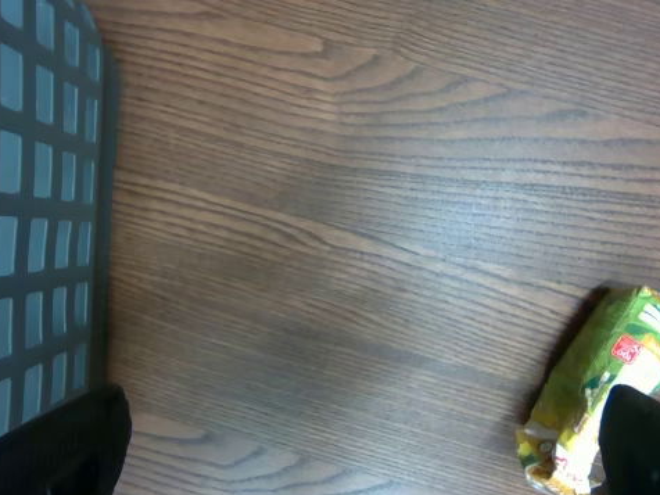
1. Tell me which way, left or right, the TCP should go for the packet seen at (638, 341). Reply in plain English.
To bring the tool in line with the packet seen at (638, 341), nudge it right.
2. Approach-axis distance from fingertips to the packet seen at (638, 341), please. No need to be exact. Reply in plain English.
The approach depth from the fingertips to the packet seen at (638, 341) is about 14 cm.
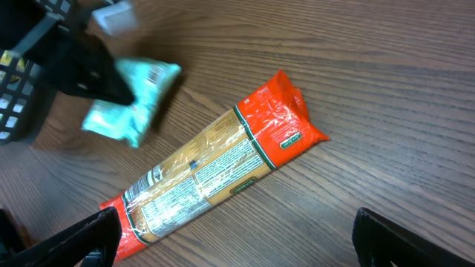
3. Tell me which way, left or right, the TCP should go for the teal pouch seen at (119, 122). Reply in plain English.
To bring the tool in line with the teal pouch seen at (119, 122), nudge it left.
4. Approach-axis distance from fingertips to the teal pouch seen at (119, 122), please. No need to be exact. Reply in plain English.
The approach depth from the fingertips to the teal pouch seen at (119, 122) is about 22 cm.
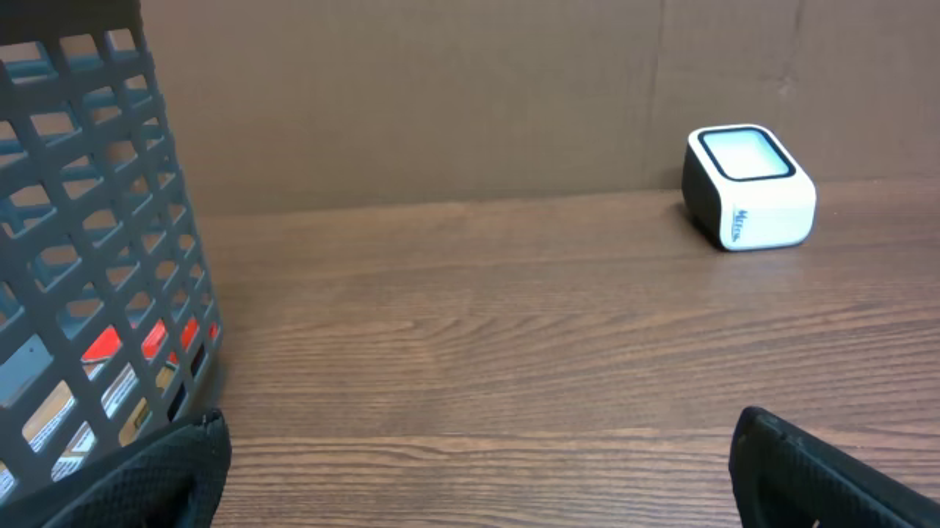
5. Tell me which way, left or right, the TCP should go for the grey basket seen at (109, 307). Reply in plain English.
To bring the tool in line with the grey basket seen at (109, 307), nudge it left.
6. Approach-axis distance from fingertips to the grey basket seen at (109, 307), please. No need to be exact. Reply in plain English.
The approach depth from the fingertips to the grey basket seen at (109, 307) is about 11 cm.
